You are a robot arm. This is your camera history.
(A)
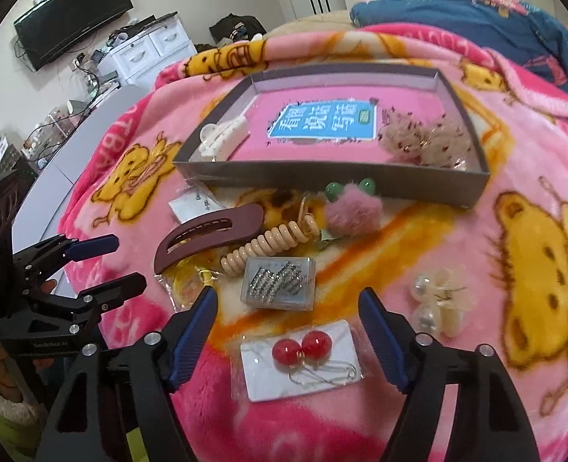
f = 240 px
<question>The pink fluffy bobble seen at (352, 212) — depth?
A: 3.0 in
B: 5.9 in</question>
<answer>B</answer>
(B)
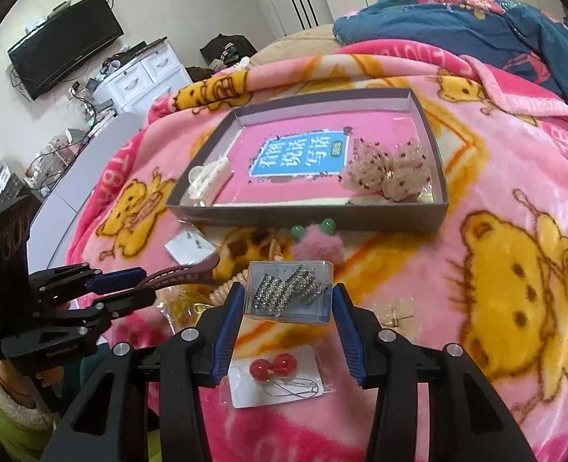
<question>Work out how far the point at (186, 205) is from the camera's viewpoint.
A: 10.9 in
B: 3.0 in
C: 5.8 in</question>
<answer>A</answer>
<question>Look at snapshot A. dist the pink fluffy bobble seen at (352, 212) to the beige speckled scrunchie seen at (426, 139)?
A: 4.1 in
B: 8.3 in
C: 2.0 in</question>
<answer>A</answer>
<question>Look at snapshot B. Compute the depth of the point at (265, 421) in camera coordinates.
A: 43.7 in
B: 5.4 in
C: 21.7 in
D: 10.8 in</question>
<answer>B</answer>
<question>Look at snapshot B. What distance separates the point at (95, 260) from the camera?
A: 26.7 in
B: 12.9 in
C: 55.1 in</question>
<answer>B</answer>
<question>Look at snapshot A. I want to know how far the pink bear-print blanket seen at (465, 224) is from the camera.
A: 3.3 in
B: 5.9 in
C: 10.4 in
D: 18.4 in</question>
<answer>B</answer>
